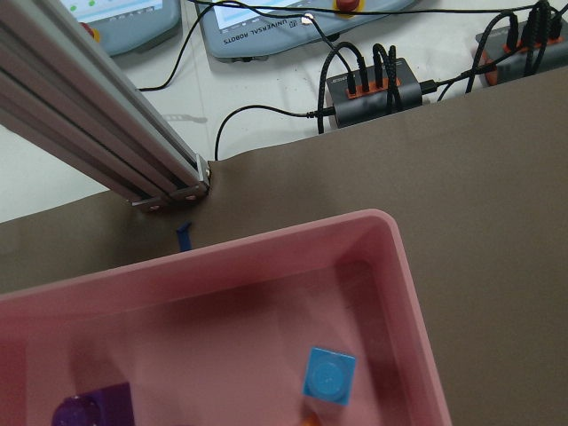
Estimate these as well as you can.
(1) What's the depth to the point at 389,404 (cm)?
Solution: 29.6
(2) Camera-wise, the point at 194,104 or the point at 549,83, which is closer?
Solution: point at 549,83
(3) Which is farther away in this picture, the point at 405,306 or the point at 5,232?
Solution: point at 5,232
